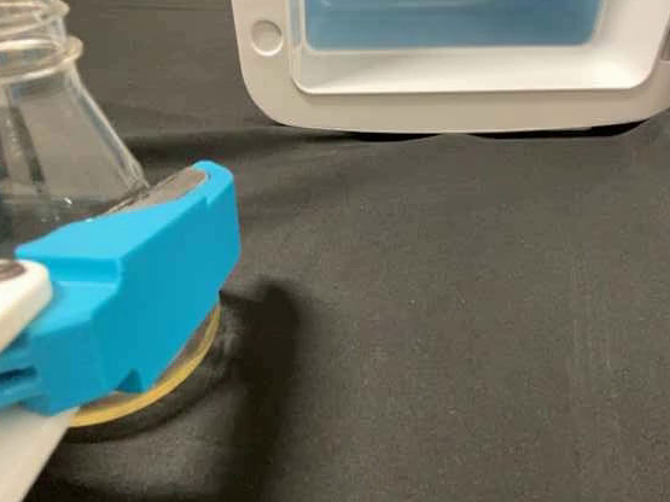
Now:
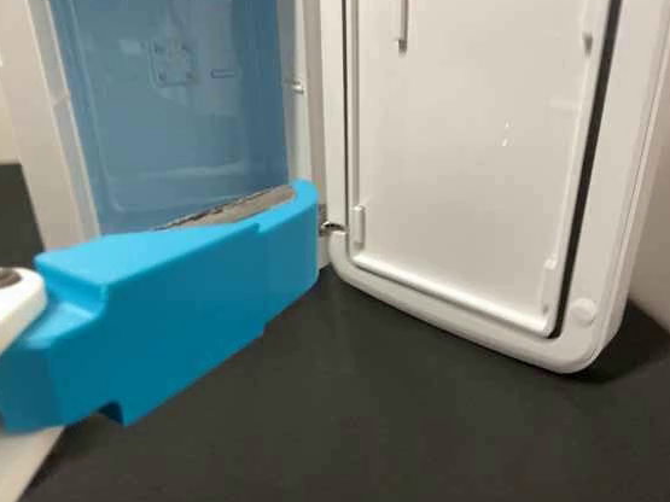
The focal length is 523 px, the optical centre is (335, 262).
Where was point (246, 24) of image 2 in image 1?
out of view
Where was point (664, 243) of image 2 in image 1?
out of view
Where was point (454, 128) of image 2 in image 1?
out of view
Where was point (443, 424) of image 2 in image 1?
out of view
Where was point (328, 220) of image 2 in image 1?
out of view
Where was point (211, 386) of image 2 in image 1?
[473, 285]
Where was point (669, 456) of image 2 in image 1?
out of view
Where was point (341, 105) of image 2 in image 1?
out of view
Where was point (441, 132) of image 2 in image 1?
out of view
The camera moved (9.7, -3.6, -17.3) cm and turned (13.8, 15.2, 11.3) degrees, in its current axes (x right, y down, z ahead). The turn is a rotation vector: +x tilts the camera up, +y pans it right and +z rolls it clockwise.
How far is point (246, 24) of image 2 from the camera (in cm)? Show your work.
Same point in image 1: out of view, so can't triangulate
Estimated depth ≈ 62.2 cm
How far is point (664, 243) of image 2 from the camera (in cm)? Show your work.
Same point in image 1: out of view, so can't triangulate
Estimated depth ≈ 44.3 cm
